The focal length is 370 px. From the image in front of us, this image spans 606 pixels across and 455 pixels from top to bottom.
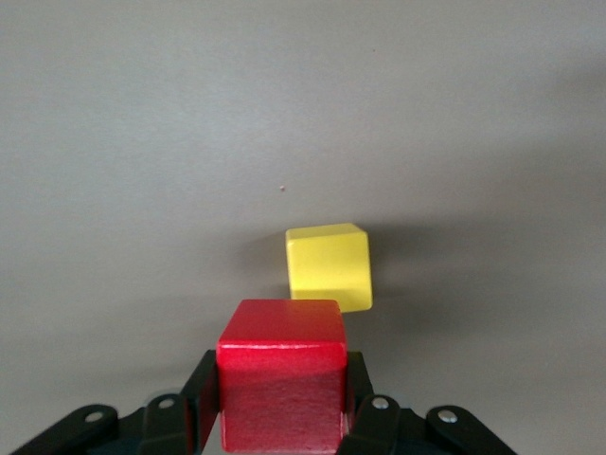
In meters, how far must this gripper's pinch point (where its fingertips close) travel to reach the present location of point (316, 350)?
0.032

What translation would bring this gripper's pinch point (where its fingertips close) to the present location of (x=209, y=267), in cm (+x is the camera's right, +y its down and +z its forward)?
(-6.1, -3.6, 10.6)

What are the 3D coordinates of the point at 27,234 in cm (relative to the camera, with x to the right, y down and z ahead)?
(-19.7, 0.2, 25.8)

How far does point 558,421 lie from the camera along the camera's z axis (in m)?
0.311

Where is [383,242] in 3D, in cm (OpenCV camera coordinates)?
(5.8, 0.8, 27.7)

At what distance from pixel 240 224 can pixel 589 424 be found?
34.0 cm

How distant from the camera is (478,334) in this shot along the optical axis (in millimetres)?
295

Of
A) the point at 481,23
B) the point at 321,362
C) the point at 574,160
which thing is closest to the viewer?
the point at 321,362

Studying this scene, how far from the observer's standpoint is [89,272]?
0.265 metres

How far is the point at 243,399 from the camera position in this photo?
144 mm

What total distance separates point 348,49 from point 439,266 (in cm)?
17.3

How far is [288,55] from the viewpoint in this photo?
0.827 ft

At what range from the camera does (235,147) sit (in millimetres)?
259

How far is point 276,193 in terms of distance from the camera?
26.6 centimetres

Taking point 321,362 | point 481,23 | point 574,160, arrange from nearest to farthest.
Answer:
point 321,362 < point 481,23 < point 574,160

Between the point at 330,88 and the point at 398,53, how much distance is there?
0.053 m

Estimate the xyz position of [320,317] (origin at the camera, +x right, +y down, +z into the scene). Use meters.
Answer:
(0.007, 0.039, 0.167)

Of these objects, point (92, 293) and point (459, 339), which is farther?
point (459, 339)

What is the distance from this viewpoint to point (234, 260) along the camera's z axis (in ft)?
0.889

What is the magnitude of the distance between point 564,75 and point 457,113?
0.276 feet

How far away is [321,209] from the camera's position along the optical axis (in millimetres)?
270

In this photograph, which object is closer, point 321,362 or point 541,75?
point 321,362

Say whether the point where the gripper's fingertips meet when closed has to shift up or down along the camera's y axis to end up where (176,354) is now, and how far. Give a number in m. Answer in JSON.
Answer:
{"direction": "down", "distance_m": 0.032}

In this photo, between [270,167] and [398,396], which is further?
[398,396]

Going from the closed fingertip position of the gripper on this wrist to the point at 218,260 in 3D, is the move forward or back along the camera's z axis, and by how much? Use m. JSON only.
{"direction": "forward", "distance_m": 0.106}

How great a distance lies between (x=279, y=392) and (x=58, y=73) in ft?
0.821

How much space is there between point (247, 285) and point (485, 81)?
229mm
